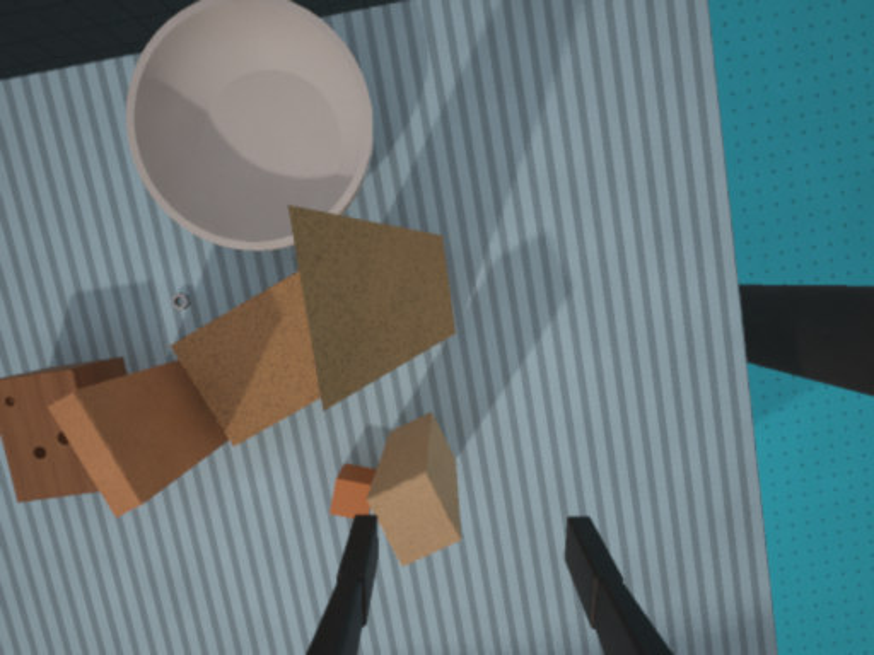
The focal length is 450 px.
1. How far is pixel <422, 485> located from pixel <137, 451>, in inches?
5.9 in
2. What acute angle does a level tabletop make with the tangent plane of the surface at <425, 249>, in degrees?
73°
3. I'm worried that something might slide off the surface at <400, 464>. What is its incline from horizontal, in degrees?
90°
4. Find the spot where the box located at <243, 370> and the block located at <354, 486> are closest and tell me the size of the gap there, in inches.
1.9 in
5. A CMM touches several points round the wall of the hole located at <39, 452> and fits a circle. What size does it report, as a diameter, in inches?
0.3 in
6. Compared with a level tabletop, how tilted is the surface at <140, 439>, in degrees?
90°
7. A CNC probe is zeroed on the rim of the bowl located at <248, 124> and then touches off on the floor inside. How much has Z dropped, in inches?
1.3 in
